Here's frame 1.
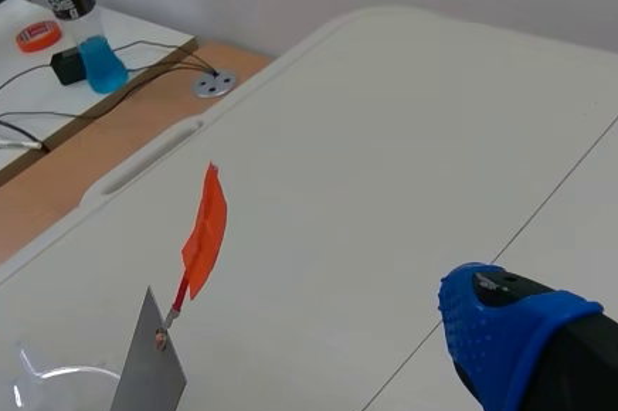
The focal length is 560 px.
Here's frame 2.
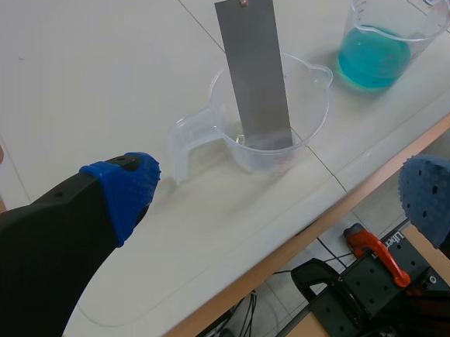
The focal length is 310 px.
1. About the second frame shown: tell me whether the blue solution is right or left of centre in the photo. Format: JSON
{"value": "right"}
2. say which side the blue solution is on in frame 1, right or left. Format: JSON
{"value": "left"}
